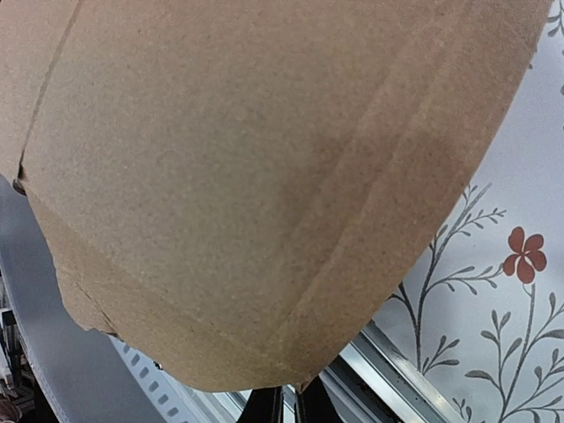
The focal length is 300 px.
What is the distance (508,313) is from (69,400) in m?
0.479

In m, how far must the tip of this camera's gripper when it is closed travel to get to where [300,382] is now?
0.031

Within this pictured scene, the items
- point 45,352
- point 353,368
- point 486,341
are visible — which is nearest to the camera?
point 486,341

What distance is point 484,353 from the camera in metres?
0.085

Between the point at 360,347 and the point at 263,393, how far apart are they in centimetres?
5.4

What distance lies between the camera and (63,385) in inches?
11.10

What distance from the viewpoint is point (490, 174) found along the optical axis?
0.274 ft

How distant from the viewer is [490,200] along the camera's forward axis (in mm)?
84

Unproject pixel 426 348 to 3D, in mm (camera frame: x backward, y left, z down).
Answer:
(-95, -53, 52)

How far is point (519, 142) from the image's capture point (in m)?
0.078

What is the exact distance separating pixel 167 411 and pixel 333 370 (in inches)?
5.23

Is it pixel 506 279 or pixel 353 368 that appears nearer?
pixel 506 279

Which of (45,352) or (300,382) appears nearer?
(300,382)

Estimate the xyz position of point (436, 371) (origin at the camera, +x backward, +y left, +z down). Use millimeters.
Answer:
(-93, -58, 62)

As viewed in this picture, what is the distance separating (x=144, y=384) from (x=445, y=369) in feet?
0.623

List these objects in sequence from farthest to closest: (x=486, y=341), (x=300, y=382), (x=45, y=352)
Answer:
(x=45, y=352), (x=486, y=341), (x=300, y=382)

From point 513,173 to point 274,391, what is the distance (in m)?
0.100

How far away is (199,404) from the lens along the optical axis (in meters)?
0.147

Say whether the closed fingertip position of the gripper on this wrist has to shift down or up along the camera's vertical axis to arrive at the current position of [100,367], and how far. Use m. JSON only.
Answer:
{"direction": "down", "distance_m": 0.088}

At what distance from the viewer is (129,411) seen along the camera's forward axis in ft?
0.632

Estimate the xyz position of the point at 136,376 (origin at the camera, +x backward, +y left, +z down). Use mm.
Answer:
(-177, 107, 121)

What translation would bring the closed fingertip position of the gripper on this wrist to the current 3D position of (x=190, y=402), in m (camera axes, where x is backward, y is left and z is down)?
(-0.058, 0.057, 0.064)

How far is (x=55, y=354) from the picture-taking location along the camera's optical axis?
0.276 metres

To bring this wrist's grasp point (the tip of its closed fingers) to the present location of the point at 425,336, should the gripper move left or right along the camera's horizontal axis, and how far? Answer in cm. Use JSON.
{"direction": "right", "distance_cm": 5.1}

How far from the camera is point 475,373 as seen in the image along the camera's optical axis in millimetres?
86

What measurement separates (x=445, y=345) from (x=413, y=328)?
0.014 metres

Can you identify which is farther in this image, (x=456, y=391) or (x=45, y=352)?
(x=45, y=352)
